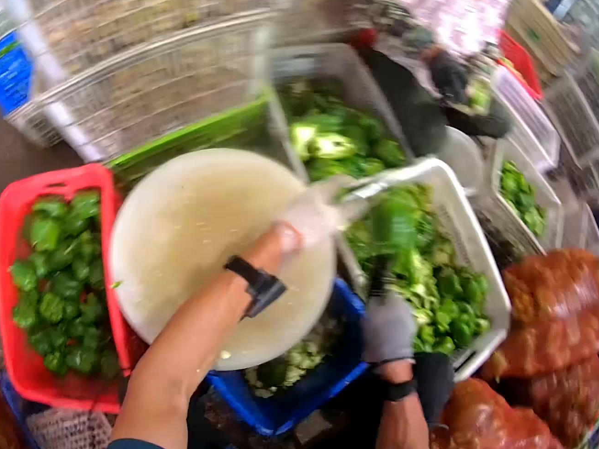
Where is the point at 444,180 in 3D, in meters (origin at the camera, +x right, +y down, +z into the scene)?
(0.421, -0.117, 0.736)

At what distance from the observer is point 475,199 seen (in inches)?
34.80

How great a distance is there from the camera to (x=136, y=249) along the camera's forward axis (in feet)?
1.666

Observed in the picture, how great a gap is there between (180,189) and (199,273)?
0.589 ft

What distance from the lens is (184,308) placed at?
0.938ft

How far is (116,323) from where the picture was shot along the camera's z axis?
18.76 inches

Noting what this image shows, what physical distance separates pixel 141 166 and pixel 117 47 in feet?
1.301

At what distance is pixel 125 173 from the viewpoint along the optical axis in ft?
2.145

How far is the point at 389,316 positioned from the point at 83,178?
2.352ft

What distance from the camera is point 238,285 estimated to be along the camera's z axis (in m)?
0.324

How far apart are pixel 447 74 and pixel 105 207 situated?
2.753ft

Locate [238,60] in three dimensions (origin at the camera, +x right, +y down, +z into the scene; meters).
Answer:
(-0.130, -0.356, 0.532)

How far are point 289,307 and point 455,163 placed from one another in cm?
82.1

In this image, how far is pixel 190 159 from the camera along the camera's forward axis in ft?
1.920

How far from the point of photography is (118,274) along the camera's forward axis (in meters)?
0.491

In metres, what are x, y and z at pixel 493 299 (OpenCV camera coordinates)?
(0.581, 0.238, 0.679)

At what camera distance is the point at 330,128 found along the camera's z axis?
70.3 centimetres
